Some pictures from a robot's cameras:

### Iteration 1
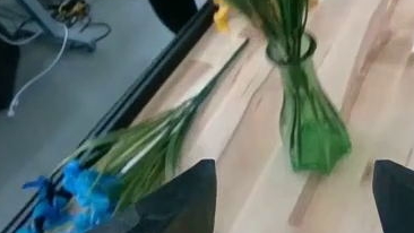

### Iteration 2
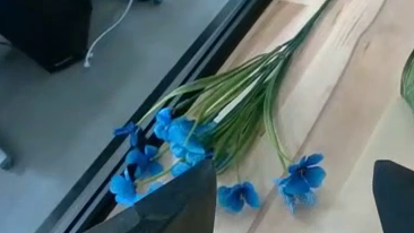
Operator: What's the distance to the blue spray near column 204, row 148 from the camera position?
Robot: 0.326 m
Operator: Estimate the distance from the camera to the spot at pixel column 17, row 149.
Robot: 2.193 m
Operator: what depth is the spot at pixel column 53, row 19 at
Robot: 2.308 m
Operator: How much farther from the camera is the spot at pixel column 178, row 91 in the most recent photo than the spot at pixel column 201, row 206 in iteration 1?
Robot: 0.268 m
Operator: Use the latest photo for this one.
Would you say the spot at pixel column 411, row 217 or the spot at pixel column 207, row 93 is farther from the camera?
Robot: the spot at pixel column 207, row 93
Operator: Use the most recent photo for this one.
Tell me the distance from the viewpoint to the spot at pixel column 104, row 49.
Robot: 2.357 m
